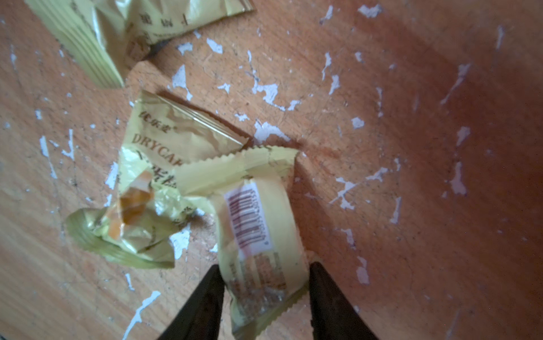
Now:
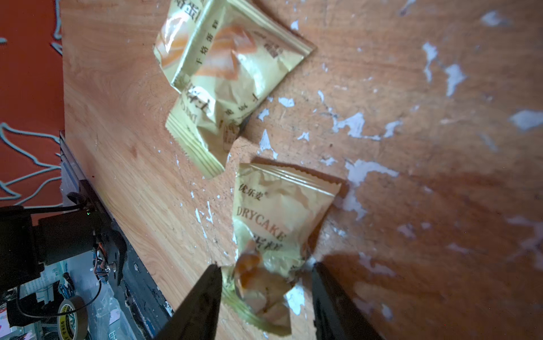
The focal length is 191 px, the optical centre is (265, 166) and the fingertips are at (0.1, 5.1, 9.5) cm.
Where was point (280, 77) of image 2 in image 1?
[216, 16]
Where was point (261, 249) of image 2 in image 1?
[157, 184]
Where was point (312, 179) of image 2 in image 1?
[224, 128]
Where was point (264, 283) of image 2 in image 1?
[151, 222]
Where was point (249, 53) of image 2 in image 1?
out of view
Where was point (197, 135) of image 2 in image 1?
[91, 20]
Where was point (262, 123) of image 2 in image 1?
[182, 57]
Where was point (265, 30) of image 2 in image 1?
out of view
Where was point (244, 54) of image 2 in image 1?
out of view
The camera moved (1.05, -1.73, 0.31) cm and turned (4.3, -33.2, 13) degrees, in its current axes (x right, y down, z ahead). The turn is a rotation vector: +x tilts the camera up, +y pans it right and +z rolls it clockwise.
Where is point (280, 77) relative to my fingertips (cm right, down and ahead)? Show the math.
Same point in image 1: (216, 16)
Lens distortion: small
Corrected for the turn = (216, 16) rotated by (-4.3, 33.2, -13) degrees = (299, 42)
Parallax in y = 42 - 77 = -35 px
Pixels from centre = 42 - 166 = -124 px
Depth = (focal length * move down - pixels from centre * move ahead) / parallax = (191 * (-1.73) - (-124) * 0.31) / (-35) = (-330.43 - (-38.44)) / (-35) = -291.99 / (-35) = 8.3 cm
Right of the camera ≈ 0.6 cm
Down from the camera ≈ -3.6 cm
From the fingertips = (right, down, depth) - fingertips = (0.6, -3.6, 8.3) - (0.1, 5.1, 9.5) = (0.5, -8.7, -1.2) cm
If I closed now, would that point be between the fingertips? no
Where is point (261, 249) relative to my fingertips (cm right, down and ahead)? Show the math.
Same point in image 1: (157, 184)
Lens distortion: small, but non-square pixels can throw off triangulation
Depth ≈ 8.5 cm
Right of the camera ≈ -0.2 cm
Down from the camera ≈ 3.4 cm
From the fingertips = (right, down, depth) - fingertips = (-0.2, 3.4, 8.5) - (0.1, 5.1, 9.5) = (-0.3, -1.7, -1.0) cm
If I closed now, would that point be between the fingertips? no
